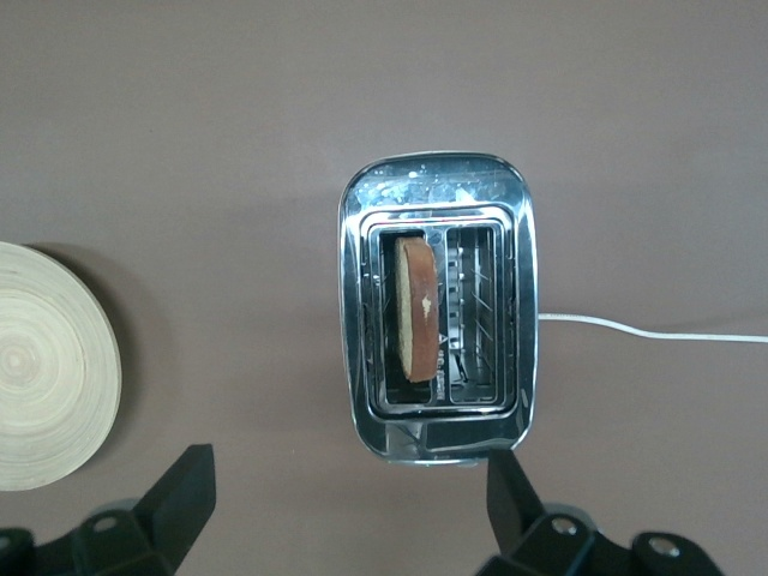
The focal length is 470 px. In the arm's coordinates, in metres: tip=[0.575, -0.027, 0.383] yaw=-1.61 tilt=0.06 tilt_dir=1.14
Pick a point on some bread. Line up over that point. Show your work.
Bread: pixel (418, 309)
Where the gripper would land: (386, 339)
Error right in the image ≈ 0.024 m
Error up in the image ≈ 0.033 m
Image right, in the arm's axes = (cos(yaw), sin(yaw)) = (cos(-1.61), sin(-1.61)) = (-0.039, -0.999)
Image up, in the arm's axes = (-sin(yaw), cos(yaw)) = (0.999, -0.039)
Move = error right × image right + error up × image up = 0.024 × (-0.039, -0.999) + 0.033 × (0.999, -0.039) = (0.032, -0.025) m
Goal = tip + move = (0.575, -0.027) + (0.032, -0.025) = (0.607, -0.052) m
Distance to move = √(0.032² + (-0.025)²) = 0.041 m
Already lined up (within 0.02 m)? 0.041 ≥ 0.02, so no
